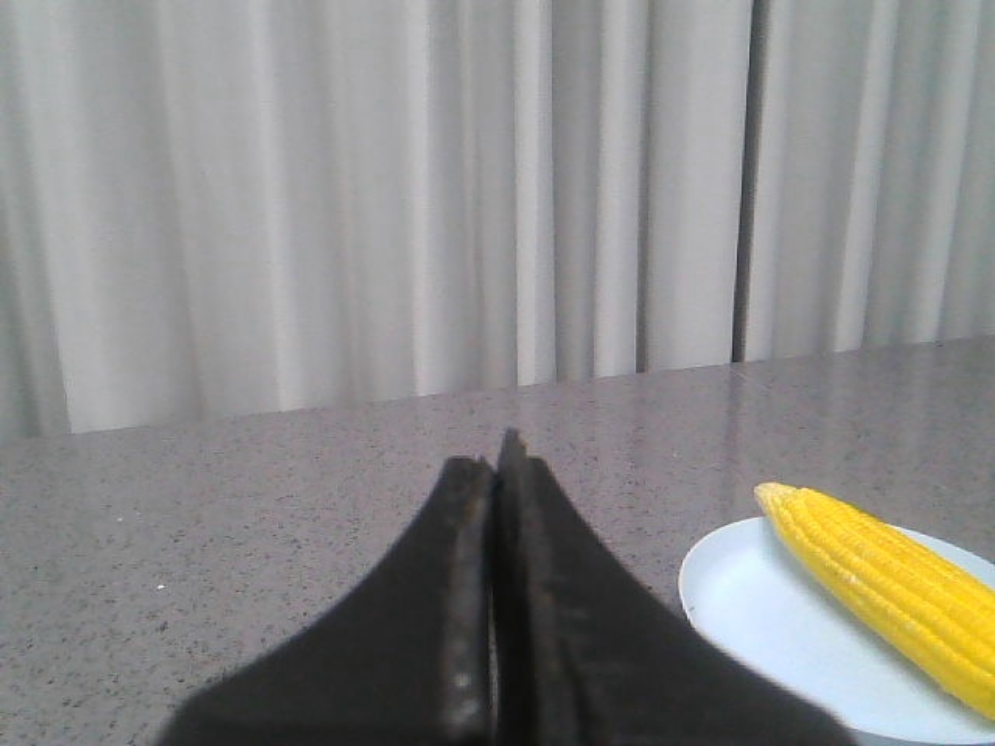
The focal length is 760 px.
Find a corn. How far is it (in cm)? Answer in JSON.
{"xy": [913, 597], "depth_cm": 36.6}
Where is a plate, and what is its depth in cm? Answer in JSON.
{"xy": [751, 599], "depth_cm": 42.5}
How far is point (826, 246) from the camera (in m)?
0.860
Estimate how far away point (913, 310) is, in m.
0.906
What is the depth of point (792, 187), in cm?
82.9
